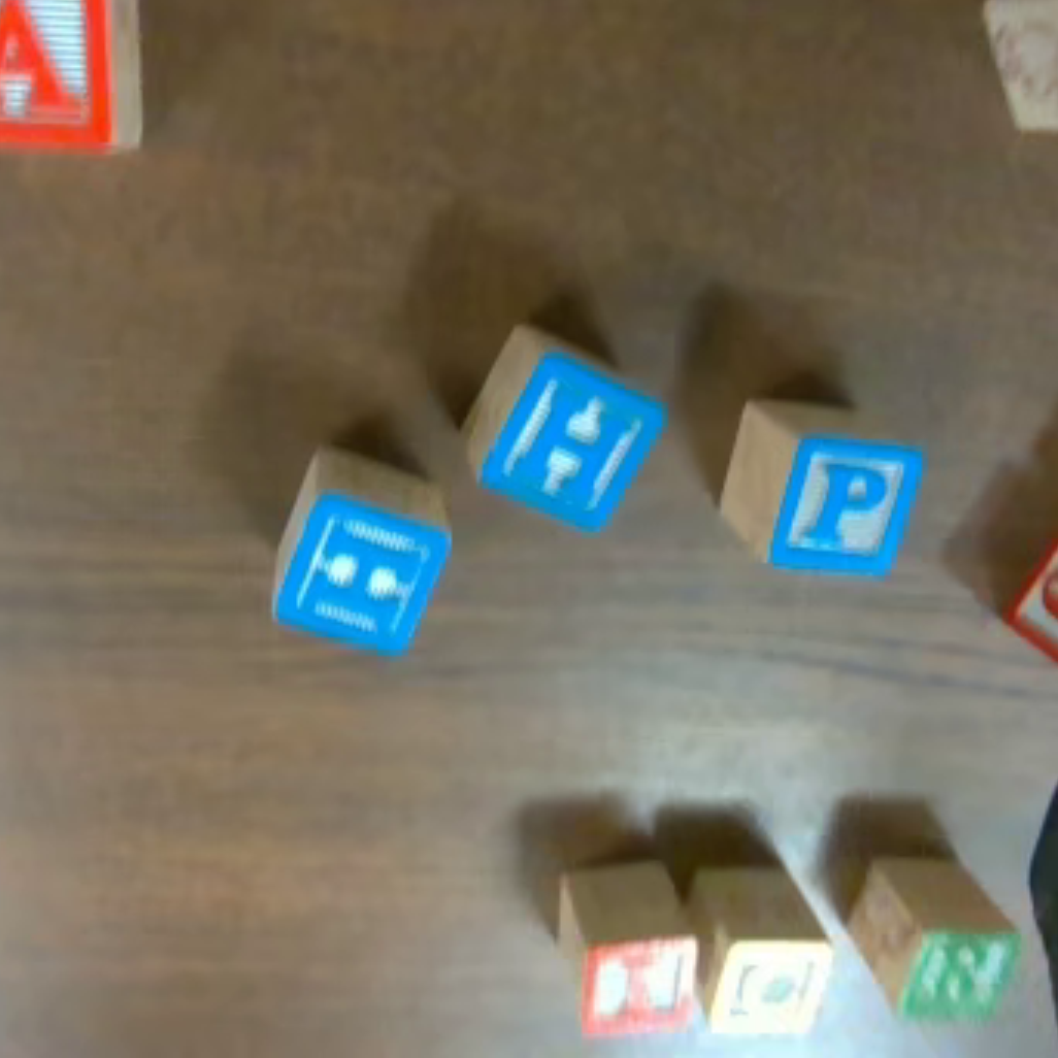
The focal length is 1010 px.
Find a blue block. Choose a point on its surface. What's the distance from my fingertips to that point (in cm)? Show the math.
Where the fingertips would meet: pixel (467, 858), depth ≈ 9.5 cm
Blue block: pixel (852, 487), depth ≈ 21.8 cm
Ahead = object depth - fingertip depth = 21.8 - 9.5 = 12.3 cm
Right of the fingertips ≈ 8.2 cm
Down from the fingertips ≈ -3.7 cm
Total distance = sqrt(ahead^2 + right^2 + down^2) = sqrt(12.3^2 + 8.2^2 + (-3.7)^2) = 15.2 cm
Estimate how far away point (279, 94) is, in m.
0.203
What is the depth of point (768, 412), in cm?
23.2
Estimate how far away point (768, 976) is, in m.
0.269
